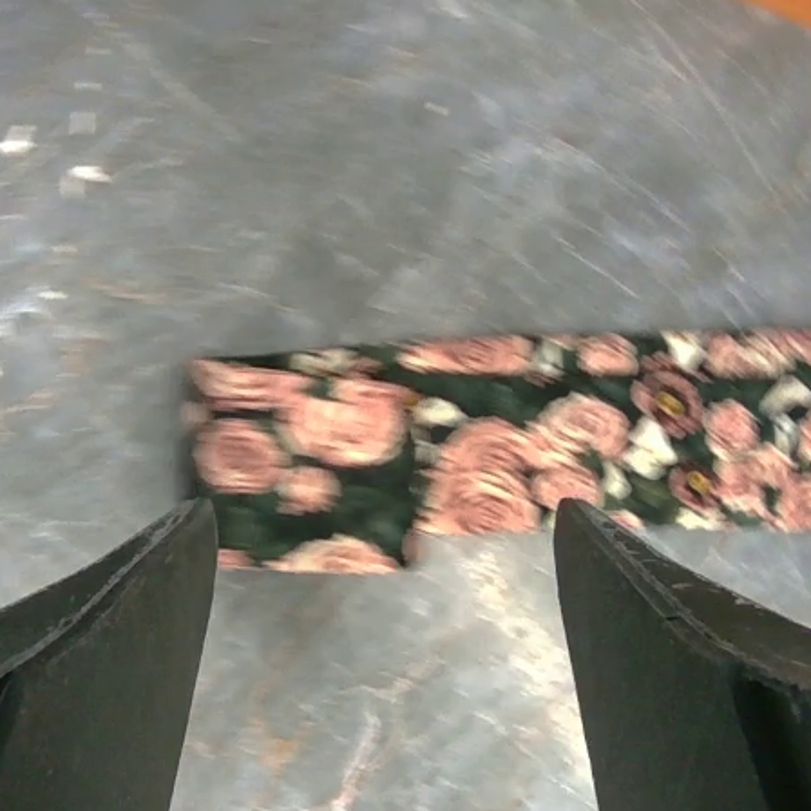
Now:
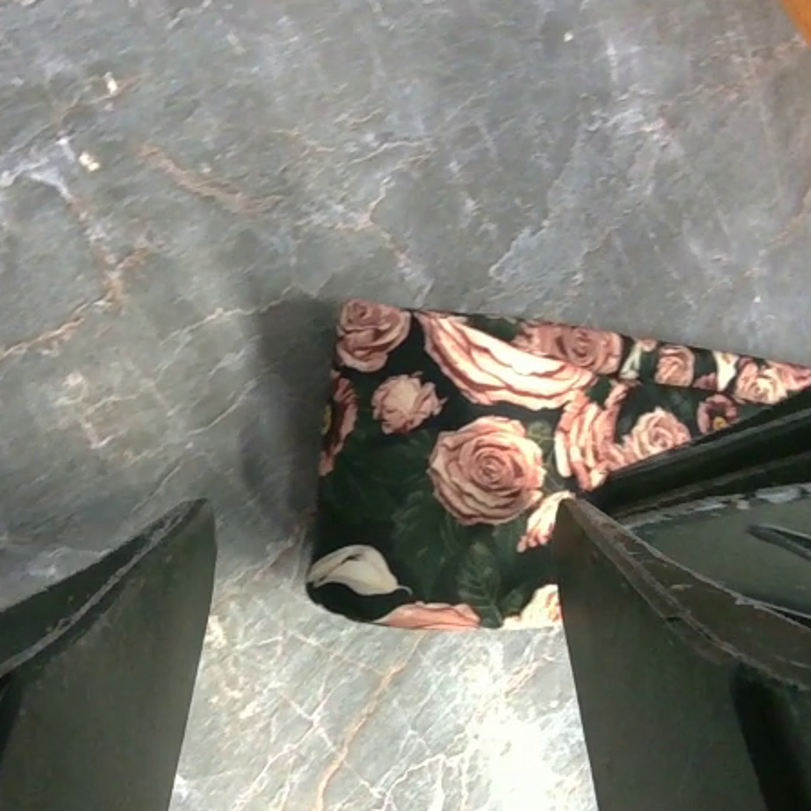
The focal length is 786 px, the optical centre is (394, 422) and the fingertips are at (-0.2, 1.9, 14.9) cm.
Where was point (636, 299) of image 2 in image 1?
[551, 300]
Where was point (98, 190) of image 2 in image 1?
[61, 310]
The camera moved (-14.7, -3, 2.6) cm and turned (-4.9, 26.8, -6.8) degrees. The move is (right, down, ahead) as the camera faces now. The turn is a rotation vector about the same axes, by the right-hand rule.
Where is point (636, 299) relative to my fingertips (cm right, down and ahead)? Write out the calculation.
Match in image 1: (551, 300)
Lens distortion: small
Without the rotation = (551, 300) rotated by (4.9, -26.8, 6.8) degrees = (194, 225)
Parallax in x = 194 - 636 = -442 px
Pixels from centre = 194 - 394 = -200 px
Depth = (focal length * move right - pixels from centre * move ahead) / parallax = (786 * (-14.7) - (-200) * 2.6) / (-442) = (-11554.2 - (-520)) / (-442) = -11034.2 / (-442) = 25.0 cm
Right of the camera = (x - centre x) * depth / focal length = (636 - 394) * 25.0 / 786 = 7.7 cm
Down from the camera = (y - centre y) * depth / focal length = (299 - 422) * 25.0 / 786 = -3.9 cm
From the fingertips = (right, down, depth) - fingertips = (7.7, -3.9, 25.0) - (-0.2, 1.9, 14.9) = (7.9, -5.8, 10.1) cm
Between the fingers? no
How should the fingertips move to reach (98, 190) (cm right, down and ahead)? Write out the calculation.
Match in image 1: (61, 310)
Lens distortion: small
Without the rotation = (61, 310) rotated by (4.9, -26.8, 6.8) degrees = (-519, 91)
Parallax in x = -519 - 98 = -617 px
Pixels from centre = -519 - 394 = -913 px
Depth = (focal length * move right - pixels from centre * move ahead) / parallax = (786 * (-14.7) - (-913) * 2.6) / (-617) = (-11554.2 - (-2373.8)) / (-617) = -9180.4 / (-617) = 14.9 cm
Right of the camera = (x - centre x) * depth / focal length = (98 - 394) * 14.9 / 786 = -5.6 cm
Down from the camera = (y - centre y) * depth / focal length = (190 - 422) * 14.9 / 786 = -4.4 cm
From the fingertips = (right, down, depth) - fingertips = (-5.6, -4.4, 14.9) - (-0.2, 1.9, 14.9) = (-5.4, -6.3, 0.0) cm
Between the fingers? no
